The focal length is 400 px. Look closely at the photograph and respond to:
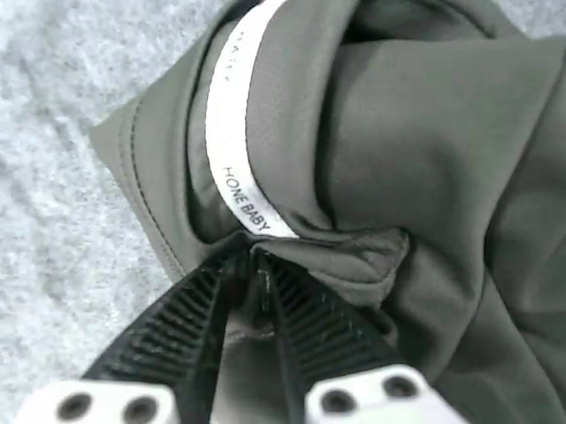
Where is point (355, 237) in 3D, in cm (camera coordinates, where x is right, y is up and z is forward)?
(2.2, -0.9, 11.5)

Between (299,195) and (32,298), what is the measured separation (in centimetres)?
9.8

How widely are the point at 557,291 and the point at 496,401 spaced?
38mm

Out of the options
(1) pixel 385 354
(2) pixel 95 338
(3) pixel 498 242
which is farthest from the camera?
(2) pixel 95 338

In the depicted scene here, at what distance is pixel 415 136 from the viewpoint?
0.095 metres

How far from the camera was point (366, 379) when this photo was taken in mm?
76

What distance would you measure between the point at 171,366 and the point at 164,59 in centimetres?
8.1

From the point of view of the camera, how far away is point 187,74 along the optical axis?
0.344ft

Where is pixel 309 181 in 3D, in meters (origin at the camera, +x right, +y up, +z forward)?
(0.008, 0.006, 0.104)

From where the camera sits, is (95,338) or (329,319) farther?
(95,338)

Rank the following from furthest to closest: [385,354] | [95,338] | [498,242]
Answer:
1. [95,338]
2. [498,242]
3. [385,354]

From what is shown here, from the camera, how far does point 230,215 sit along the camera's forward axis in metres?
0.116

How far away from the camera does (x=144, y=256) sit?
129 mm

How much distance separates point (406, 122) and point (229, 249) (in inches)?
2.43

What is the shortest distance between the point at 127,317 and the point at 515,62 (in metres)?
0.130

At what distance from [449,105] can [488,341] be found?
70 mm

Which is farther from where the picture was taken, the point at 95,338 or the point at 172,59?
the point at 95,338

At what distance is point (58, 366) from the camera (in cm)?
14.0

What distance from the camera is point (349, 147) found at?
0.334ft

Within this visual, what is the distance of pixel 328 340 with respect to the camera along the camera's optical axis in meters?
0.090

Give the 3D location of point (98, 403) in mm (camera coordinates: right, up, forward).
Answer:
(-31, -35, 71)

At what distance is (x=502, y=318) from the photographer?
113 mm

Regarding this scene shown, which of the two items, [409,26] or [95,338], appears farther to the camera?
[95,338]
